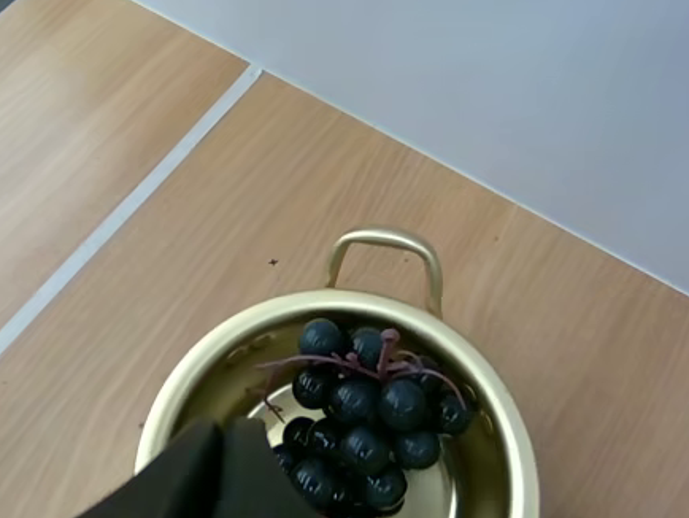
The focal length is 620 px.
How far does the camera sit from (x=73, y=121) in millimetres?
430

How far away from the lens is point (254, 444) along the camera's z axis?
0.103m

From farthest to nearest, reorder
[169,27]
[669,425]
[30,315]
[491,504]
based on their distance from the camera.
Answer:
[169,27]
[30,315]
[669,425]
[491,504]

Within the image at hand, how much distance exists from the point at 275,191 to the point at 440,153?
0.351ft

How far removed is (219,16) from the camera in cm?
42.4

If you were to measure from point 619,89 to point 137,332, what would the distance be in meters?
0.280

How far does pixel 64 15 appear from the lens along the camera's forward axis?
0.478 metres

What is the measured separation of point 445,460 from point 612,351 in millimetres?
112

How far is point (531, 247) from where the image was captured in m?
0.373

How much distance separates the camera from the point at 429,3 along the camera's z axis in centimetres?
30.2

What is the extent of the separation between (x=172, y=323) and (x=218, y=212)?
79mm

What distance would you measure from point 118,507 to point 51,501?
0.952ft

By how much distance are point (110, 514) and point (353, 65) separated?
13.45 inches

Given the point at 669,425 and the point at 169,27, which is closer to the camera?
the point at 669,425

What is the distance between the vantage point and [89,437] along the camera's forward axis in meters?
0.329

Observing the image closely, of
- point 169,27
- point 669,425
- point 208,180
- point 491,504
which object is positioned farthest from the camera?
point 169,27

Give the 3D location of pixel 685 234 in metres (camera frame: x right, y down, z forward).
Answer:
(0.170, -0.012, 0.322)

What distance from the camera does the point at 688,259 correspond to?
13.18 inches

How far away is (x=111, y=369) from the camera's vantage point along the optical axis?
34.7 cm

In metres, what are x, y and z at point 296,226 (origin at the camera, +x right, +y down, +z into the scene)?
(-0.031, -0.020, 0.385)

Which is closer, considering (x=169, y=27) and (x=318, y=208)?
(x=318, y=208)

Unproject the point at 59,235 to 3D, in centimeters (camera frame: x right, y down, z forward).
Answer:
(-18.6, -1.5, 38.8)

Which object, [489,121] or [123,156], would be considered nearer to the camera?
[489,121]
